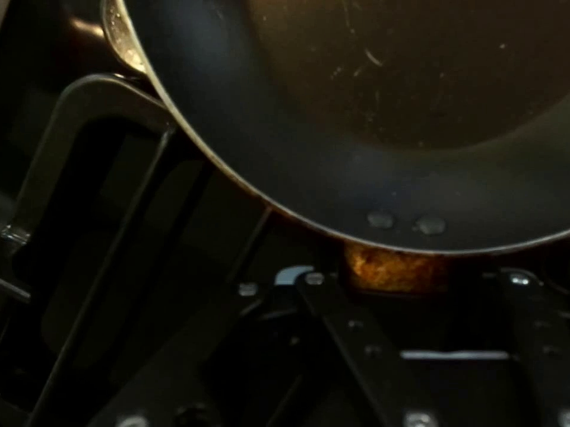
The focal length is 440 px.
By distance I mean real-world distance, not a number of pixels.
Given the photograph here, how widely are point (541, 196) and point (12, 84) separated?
25.5cm

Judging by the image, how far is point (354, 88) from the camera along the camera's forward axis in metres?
0.163

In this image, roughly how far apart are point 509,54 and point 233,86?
3.97 inches

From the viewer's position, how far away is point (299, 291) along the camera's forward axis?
0.121 m

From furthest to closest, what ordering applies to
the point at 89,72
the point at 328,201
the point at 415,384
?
the point at 89,72 → the point at 328,201 → the point at 415,384

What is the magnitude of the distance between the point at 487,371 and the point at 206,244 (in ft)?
0.543

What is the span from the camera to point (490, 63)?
15.6 cm

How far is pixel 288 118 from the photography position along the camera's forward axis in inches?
6.31

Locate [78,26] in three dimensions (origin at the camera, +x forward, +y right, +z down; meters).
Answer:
(0.226, -0.103, -0.094)

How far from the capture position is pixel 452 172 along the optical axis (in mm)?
157

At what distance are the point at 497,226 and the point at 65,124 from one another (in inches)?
7.62

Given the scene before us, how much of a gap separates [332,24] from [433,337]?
11.7 centimetres

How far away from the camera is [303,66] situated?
16.3cm

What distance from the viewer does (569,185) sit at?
0.139 m

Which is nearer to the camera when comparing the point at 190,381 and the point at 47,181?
the point at 190,381

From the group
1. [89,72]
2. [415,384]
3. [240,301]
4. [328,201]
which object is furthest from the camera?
[89,72]

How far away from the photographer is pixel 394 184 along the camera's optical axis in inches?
6.12

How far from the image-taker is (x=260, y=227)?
7.17 inches

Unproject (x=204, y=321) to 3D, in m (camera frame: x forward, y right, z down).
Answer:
(0.106, -0.019, 0.026)

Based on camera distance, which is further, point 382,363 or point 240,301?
point 240,301

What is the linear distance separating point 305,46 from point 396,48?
0.034m

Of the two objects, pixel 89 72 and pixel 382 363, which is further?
pixel 89 72

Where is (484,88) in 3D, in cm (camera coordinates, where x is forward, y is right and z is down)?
(15.8, 7.4, -4.7)
